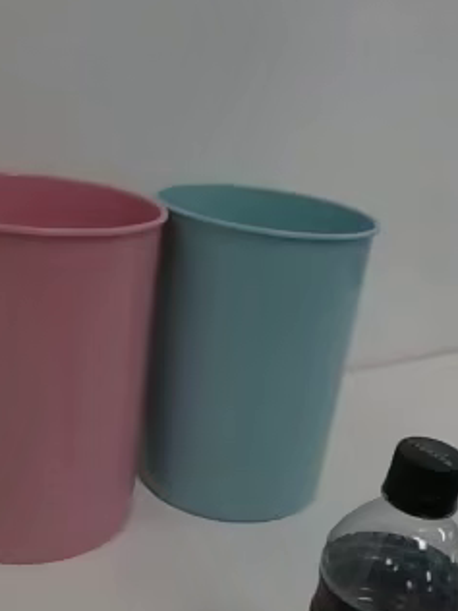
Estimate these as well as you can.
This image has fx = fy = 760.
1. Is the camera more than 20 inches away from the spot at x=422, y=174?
Yep.
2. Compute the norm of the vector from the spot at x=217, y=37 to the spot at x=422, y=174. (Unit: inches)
Around 11.4 inches, point to point.
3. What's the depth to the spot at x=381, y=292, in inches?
I'd say 33.2 inches.
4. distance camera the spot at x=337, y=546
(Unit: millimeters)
It's 318 millimeters away.
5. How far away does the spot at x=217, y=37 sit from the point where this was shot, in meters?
Depth: 0.630 meters.
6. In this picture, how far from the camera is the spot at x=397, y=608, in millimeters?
294 millimeters or so.
